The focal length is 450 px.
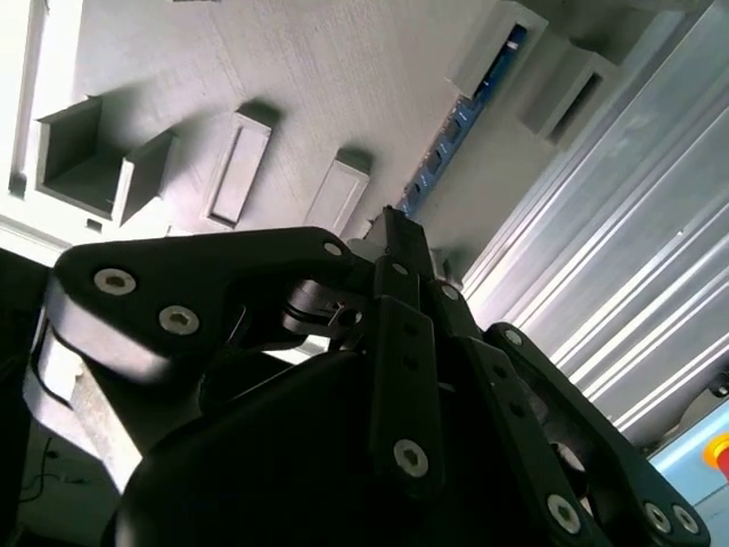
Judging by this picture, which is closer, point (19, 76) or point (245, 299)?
point (245, 299)

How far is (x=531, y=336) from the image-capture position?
27.3 centimetres

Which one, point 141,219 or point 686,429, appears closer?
point 141,219

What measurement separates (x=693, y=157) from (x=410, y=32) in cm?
14.8

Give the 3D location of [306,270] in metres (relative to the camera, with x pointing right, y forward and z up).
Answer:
(-0.013, 0.107, 0.000)

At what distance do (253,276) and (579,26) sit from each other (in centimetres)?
17.1

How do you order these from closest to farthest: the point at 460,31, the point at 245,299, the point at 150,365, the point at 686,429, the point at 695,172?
the point at 150,365 < the point at 245,299 < the point at 460,31 < the point at 695,172 < the point at 686,429

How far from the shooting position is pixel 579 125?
177 mm

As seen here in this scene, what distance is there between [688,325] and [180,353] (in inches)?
11.67

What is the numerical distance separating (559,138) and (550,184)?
0.04 meters

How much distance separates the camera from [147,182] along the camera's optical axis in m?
0.20

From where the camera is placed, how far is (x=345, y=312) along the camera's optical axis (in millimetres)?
117

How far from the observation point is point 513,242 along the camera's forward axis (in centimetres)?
23.9

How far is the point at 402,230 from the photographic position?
0.15 m

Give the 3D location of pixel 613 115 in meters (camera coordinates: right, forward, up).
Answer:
(0.114, 0.203, 0.070)

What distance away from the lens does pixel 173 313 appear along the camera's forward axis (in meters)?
0.08

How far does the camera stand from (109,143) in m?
0.21

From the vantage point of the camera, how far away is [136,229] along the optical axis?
0.792 ft

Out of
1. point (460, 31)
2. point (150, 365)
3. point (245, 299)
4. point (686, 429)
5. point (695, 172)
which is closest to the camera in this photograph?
point (150, 365)

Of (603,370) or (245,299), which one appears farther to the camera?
(603,370)

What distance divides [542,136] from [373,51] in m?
0.08

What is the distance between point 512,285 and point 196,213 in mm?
174

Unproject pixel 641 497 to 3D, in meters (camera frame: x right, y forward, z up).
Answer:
(0.053, 0.085, -0.044)
